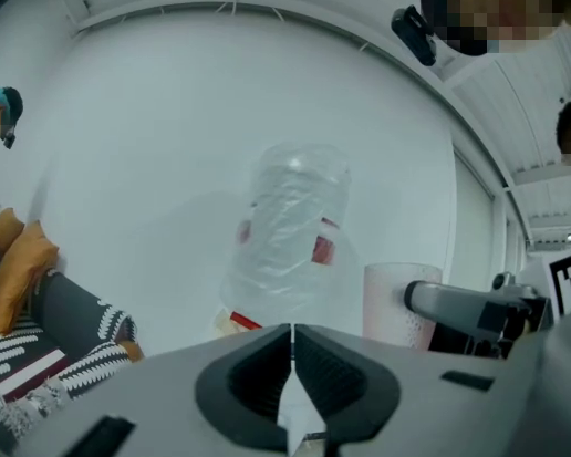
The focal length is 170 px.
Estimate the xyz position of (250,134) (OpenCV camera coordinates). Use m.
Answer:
(-0.147, -0.395, 0.653)

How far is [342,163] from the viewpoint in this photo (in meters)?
0.386

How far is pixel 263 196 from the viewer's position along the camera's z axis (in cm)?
36.4

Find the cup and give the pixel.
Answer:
(395, 303)

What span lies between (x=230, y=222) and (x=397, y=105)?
4.215 feet

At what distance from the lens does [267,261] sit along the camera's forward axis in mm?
328

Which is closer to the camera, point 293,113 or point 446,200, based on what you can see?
point 293,113

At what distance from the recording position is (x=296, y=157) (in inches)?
14.07

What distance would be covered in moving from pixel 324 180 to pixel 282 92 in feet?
2.207

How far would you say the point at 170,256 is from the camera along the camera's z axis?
0.541 meters

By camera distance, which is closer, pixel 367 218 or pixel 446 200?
pixel 367 218

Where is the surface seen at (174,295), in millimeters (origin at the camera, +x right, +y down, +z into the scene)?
(-413, 240, 524)

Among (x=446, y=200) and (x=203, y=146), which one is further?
(x=446, y=200)

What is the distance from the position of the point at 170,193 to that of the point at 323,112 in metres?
0.775

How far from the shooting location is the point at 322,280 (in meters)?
0.368

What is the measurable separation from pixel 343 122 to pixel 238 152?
1.778 ft

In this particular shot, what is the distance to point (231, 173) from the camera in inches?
24.38

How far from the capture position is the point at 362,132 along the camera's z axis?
76.5cm
